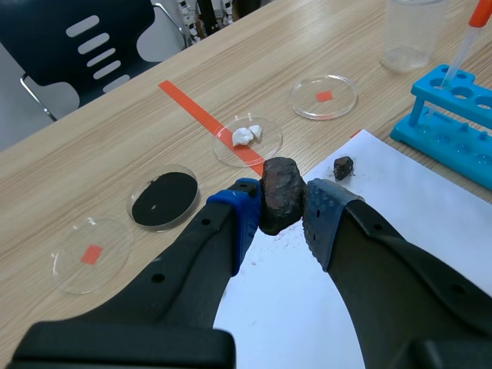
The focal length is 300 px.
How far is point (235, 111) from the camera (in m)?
0.419
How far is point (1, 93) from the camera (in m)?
0.836
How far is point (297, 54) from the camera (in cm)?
47.5
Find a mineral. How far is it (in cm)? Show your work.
Pixel: (280, 192)
Endpoints: (282, 230), (283, 157)
Apparent size = sqrt((283 - 282)^2 + (230 - 157)^2) = 73 px
Real size ≈ 3.4 cm
Depth = focal length * real size / apparent size = 300 * 3.4 / 73 = 14.0 cm
